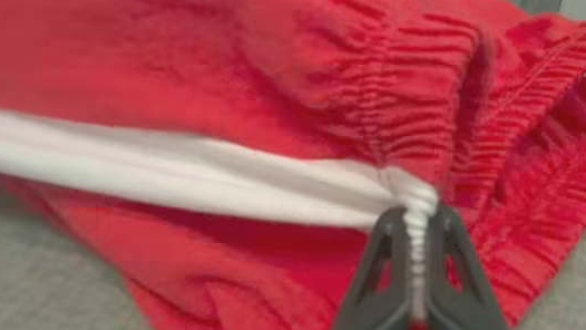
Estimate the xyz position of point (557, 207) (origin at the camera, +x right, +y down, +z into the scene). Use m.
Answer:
(0.073, 0.012, 0.143)

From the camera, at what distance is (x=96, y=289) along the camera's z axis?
0.14 m

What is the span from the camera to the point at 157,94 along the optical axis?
0.14m

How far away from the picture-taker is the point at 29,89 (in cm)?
14.7

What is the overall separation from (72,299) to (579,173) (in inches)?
5.43

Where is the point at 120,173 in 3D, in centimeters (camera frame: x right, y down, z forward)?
(-3.8, 0.2, 13.3)

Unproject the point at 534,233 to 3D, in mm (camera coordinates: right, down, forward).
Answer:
(64, 18, 137)

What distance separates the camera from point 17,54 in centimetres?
14.8

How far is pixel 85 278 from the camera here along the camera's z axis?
14.0 centimetres

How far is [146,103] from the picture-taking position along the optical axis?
0.14 m

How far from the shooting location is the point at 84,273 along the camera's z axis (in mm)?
141

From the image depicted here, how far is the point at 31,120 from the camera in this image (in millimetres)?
148

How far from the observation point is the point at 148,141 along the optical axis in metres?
0.14
